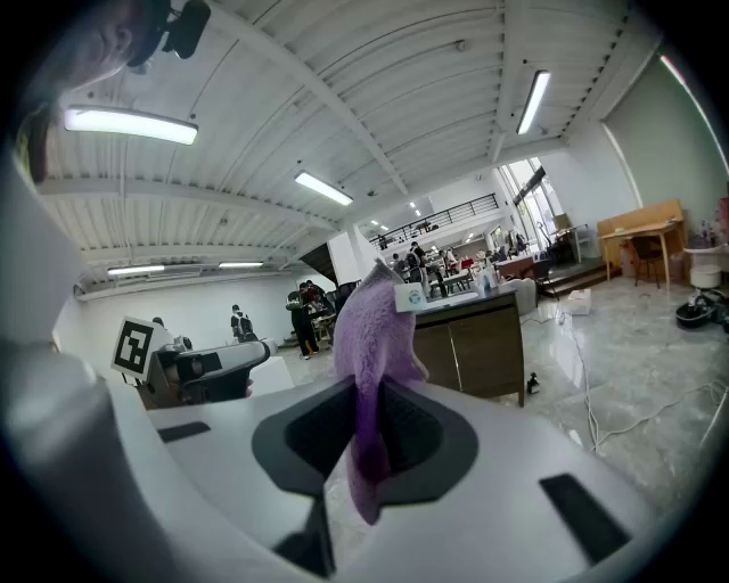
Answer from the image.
In the real scene, the spot at pixel column 522, row 284 and the spot at pixel column 358, row 249 are separated by 11.0 ft, point to point.
Measured from the camera, the farther of the spot at pixel column 358, row 249 and the spot at pixel column 268, row 174 is the spot at pixel column 358, row 249.
Judging by eye, the spot at pixel column 522, row 284 is 6.6 ft from the camera.
The depth at the spot at pixel column 386, row 315 is 0.4 ft.
A string stretched from the spot at pixel column 268, row 174 to the spot at pixel column 352, row 244 would measure 8.1 ft.
In camera coordinates, the spot at pixel column 352, row 244 has a depth of 13.5 ft.
The photo places the spot at pixel column 278, row 341 at a depth of 15.2 ft.
From the lens, the spot at pixel column 442, row 354 is about 3.1 ft away.
